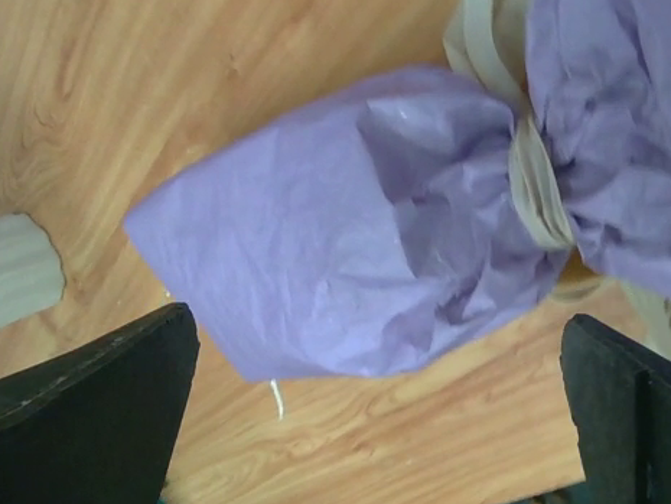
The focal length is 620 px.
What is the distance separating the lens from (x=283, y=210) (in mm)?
230

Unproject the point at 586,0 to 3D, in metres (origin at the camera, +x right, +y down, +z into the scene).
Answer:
(0.063, -0.063, 0.149)

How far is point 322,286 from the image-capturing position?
0.723 ft

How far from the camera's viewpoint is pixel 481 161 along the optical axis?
0.624 ft

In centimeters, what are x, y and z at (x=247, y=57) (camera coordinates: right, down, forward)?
(-4.3, -9.7, 31.3)

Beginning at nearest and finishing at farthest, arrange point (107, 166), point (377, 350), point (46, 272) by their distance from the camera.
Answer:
point (377, 350)
point (107, 166)
point (46, 272)

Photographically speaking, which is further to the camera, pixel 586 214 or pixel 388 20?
pixel 388 20

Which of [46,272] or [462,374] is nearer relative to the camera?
[462,374]

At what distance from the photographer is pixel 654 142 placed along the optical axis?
15.0 cm

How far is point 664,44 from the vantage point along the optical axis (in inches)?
4.86

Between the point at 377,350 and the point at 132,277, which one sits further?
the point at 132,277

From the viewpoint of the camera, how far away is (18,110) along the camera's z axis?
47.7cm

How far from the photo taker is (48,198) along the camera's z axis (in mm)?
498

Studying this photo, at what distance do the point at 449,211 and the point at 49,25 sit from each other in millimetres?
332

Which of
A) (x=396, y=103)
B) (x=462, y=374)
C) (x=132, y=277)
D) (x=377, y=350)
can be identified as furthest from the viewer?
(x=132, y=277)

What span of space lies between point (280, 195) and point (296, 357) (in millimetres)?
68

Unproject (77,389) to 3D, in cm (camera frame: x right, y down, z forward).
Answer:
(-3.9, 2.1, 10.0)

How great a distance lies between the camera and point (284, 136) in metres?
0.227

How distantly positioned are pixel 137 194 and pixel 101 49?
0.298 feet

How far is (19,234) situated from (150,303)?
13.6cm

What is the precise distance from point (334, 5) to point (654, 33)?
17.1 centimetres

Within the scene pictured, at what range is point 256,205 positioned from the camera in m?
0.242

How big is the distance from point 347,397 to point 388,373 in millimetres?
142
